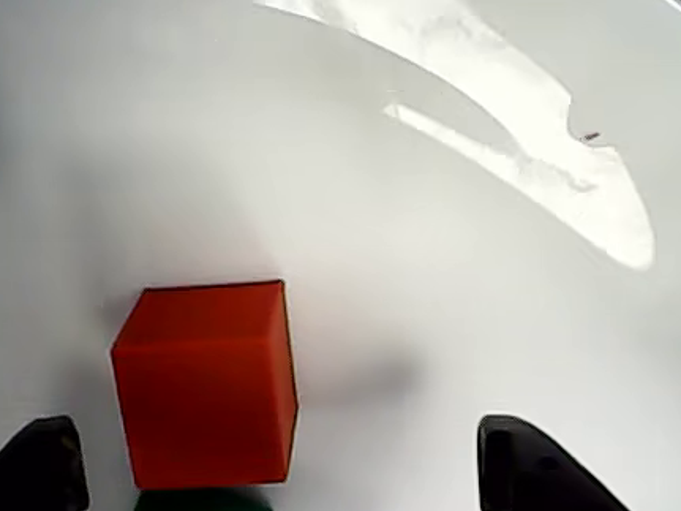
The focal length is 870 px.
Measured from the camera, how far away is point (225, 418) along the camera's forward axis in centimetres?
11.4

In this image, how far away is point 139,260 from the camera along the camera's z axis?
12.8 centimetres

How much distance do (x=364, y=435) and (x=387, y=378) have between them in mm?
11

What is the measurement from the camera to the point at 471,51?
115 mm

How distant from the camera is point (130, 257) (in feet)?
0.42

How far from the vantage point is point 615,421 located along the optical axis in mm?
131

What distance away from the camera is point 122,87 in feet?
0.39

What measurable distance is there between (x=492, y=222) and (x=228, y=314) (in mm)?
39

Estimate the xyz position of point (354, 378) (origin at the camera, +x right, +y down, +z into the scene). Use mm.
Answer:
(2, 19, 132)

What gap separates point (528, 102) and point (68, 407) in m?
0.09

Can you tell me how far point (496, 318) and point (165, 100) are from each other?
0.06m

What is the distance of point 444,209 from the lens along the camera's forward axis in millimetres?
122

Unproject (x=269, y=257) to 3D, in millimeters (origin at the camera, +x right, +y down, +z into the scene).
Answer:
(-10, 0, 127)

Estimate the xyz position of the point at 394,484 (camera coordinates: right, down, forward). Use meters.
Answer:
(0.009, 0.037, 0.137)

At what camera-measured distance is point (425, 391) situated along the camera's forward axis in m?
0.13

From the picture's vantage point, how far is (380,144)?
0.12 metres

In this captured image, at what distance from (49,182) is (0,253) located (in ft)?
0.05
